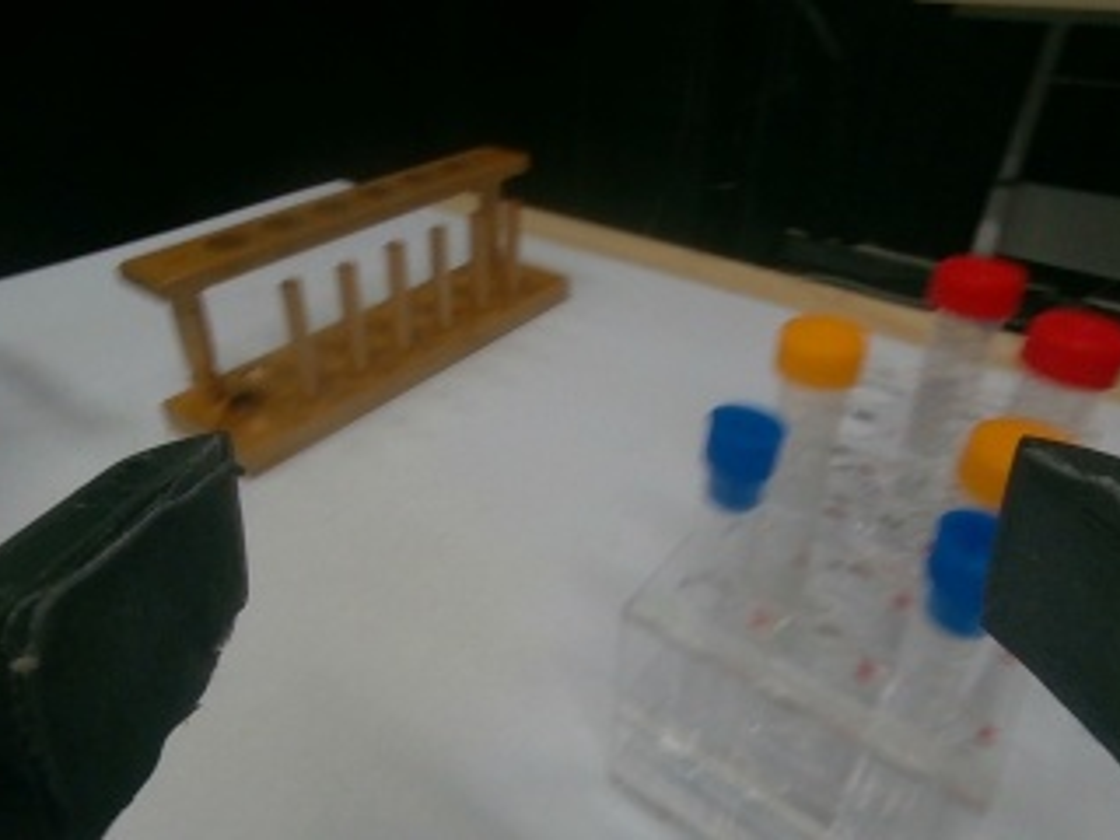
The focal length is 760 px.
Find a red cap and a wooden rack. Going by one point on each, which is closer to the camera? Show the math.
Red cap: pixel (1079, 348), depth ≈ 16.8 cm
Wooden rack: pixel (281, 400), depth ≈ 35.9 cm
Compare the depths: 16.8 < 35.9
Closer to the camera: red cap
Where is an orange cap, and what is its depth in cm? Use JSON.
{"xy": [985, 463], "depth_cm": 14.5}
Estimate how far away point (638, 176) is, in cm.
160.7
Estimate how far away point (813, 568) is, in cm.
19.0
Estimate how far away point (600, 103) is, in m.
1.55
